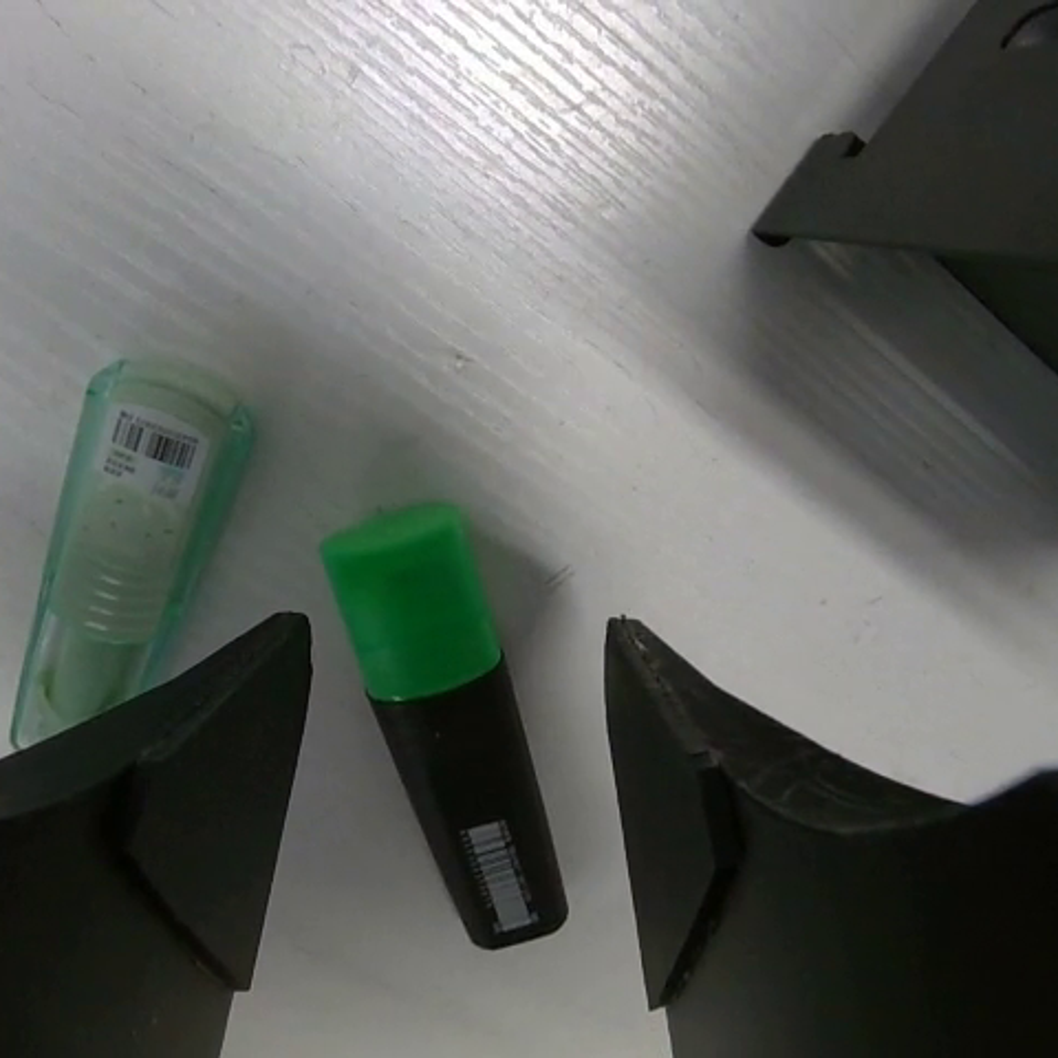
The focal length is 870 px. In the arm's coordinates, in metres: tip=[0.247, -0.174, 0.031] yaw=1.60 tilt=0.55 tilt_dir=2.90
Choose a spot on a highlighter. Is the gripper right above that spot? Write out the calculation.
Highlighter: at (404, 574)
Going straight down, the gripper lands at: (447, 614)
Error right in the picture ≈ -0.007 m
Error up in the picture ≈ 0.008 m
Picture right, in the arm's axes = (cos(yaw), sin(yaw)) = (cos(1.60), sin(1.60)) = (-0.029, 1.000)
Picture up, in the arm's axes = (-sin(yaw), cos(yaw)) = (-1.000, -0.029)
Move = error right × picture right + error up × picture up = -0.007 × (-0.029, 1.000) + 0.008 × (-1.000, -0.029) = (-0.008, -0.007) m
New position = tip + move = (0.247, -0.174) + (-0.008, -0.007) = (0.239, -0.181) m
Distance to move = √((-0.008)² + (-0.007)²) = 0.011 m
Lined up (within 0.02 m)? 0.011 < 0.02, so yes
